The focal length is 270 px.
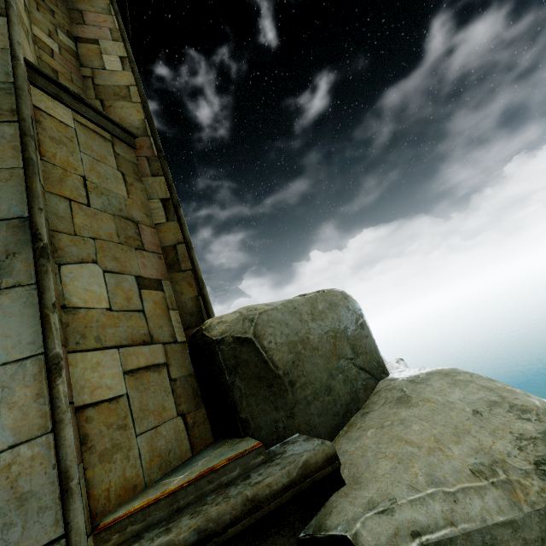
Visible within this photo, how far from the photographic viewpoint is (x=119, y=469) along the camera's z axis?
215 cm

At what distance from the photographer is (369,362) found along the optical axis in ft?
11.9

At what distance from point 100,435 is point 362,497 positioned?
6.53 ft

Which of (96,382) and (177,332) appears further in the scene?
(177,332)

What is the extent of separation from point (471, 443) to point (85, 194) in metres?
4.35

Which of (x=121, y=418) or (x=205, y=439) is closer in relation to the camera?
(x=121, y=418)

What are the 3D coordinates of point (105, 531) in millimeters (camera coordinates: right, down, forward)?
(-1087, 1679, 1771)

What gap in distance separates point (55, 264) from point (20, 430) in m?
1.33

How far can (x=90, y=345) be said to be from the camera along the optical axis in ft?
7.86

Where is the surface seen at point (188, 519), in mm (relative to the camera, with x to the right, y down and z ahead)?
(-537, 1564, 1729)

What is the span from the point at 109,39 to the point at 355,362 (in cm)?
724

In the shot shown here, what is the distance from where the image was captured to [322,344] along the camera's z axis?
3.17m

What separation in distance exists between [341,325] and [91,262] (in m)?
2.96

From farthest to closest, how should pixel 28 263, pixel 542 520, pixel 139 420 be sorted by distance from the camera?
pixel 139 420
pixel 28 263
pixel 542 520

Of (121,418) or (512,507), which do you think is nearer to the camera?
(512,507)

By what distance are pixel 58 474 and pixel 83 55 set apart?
6.41 m

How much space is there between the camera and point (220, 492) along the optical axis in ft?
6.42

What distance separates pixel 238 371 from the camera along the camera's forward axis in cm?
275

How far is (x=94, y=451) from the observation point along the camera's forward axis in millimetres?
2057

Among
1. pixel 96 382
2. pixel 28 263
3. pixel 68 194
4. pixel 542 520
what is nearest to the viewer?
pixel 542 520

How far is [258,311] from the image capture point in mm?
2967

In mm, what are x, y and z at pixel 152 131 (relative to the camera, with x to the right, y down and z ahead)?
(-2026, -2370, 4582)

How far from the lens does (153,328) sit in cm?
308
